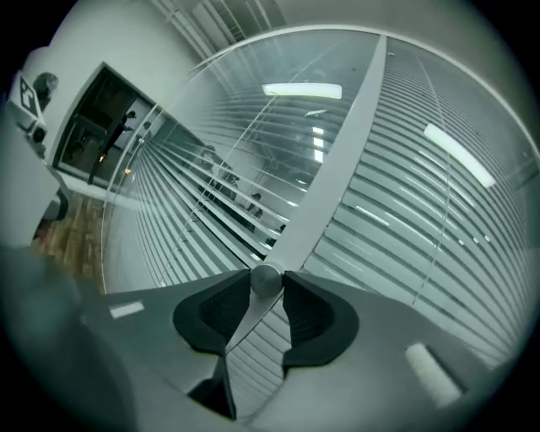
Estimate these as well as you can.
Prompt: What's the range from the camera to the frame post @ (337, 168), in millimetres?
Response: 113

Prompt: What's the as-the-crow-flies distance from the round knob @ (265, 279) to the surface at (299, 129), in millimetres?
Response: 214

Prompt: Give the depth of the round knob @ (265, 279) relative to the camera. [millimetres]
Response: 102

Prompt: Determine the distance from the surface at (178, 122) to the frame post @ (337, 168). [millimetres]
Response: 585

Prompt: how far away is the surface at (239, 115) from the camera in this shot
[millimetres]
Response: 246

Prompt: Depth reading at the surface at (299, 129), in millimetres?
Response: 181

